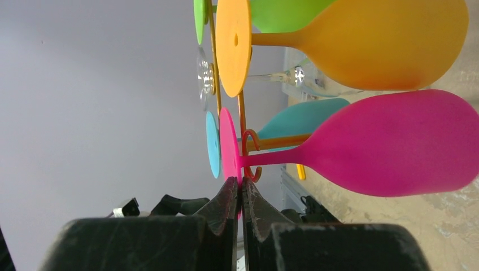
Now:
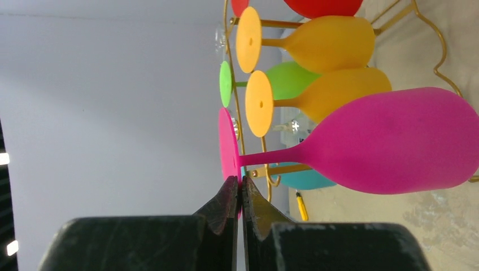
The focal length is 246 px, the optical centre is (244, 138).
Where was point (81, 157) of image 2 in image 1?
[50, 101]
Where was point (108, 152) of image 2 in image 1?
[82, 96]
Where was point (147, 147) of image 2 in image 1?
[128, 92]
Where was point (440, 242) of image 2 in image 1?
[465, 231]
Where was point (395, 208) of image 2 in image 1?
hidden
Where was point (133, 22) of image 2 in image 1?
out of view
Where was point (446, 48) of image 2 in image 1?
out of view
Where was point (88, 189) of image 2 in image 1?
[65, 138]
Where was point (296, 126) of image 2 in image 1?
[300, 75]
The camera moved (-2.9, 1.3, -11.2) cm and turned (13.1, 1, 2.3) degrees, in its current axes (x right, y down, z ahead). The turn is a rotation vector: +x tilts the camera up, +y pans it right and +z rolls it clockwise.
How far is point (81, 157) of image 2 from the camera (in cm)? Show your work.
Same point in image 1: (50, 101)
Lens distortion: small
Corrected for the turn = (50, 101) rotated by (-13.1, -1, -2.3) degrees = (44, 165)
Parallax in x = 44 - 81 = -37 px
Pixels from centre = 44 - 244 = -200 px
Depth = (focal length * move right - pixels from centre * move ahead) / parallax = (246 * (-2.9) - (-200) * (-11.2)) / (-37) = (-713.4 - 2240) / (-37) = -2953.4 / (-37) = 79.8 cm
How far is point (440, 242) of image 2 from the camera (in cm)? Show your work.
Same point in image 1: (465, 231)
Lens distortion: small
Corrected for the turn = (465, 231) rotated by (-13.1, -1, -2.3) degrees = (488, 290)
Parallax in x = 488 - 440 = 48 px
Pixels from centre = 488 - 244 = 244 px
Depth = (focal length * move right - pixels from centre * move ahead) / parallax = (246 * (-2.9) - 244 * (-11.2)) / 48 = (-713.4 - (-2732.8)) / 48 = 2019.4 / 48 = 42.1 cm
